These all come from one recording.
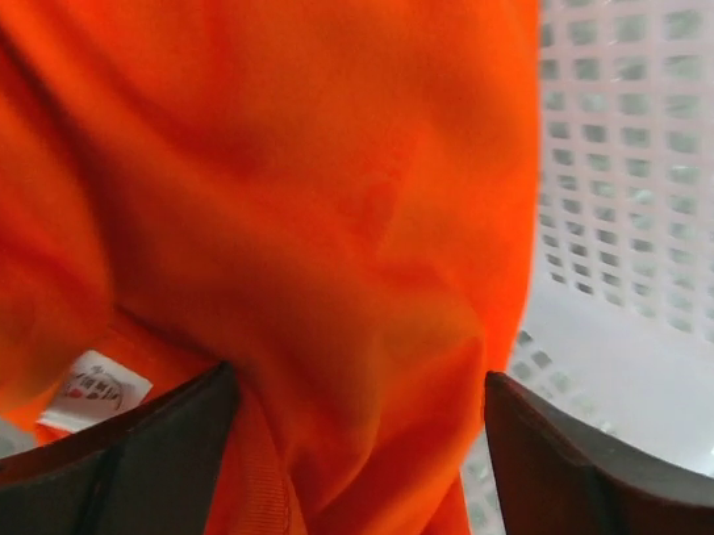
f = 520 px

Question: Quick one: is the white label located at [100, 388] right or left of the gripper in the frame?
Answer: left

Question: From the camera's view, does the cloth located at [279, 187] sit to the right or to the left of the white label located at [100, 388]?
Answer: right

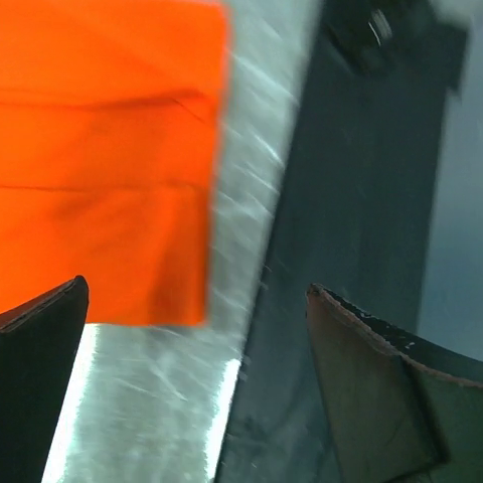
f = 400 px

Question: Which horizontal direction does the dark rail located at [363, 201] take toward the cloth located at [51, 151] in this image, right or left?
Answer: left

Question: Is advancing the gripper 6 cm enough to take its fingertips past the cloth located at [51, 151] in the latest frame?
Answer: No.

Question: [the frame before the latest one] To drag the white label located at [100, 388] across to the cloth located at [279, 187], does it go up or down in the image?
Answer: up

